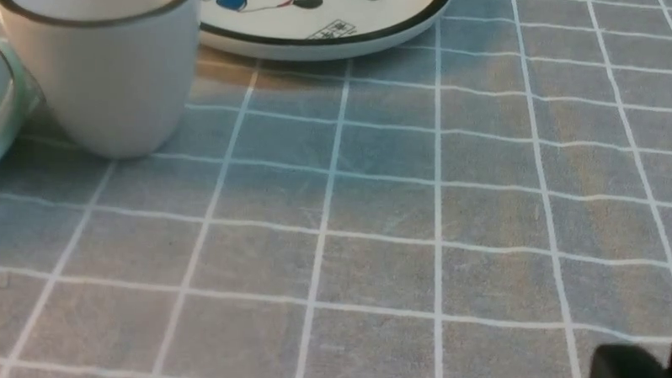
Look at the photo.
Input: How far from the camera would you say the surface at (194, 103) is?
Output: 37.7 centimeters
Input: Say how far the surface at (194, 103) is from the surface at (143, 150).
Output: 4.5 centimeters
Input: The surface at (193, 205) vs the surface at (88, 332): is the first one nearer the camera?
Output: No
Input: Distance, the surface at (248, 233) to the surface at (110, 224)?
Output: 5.5 centimeters
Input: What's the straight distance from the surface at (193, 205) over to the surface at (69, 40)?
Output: 8.1 centimeters
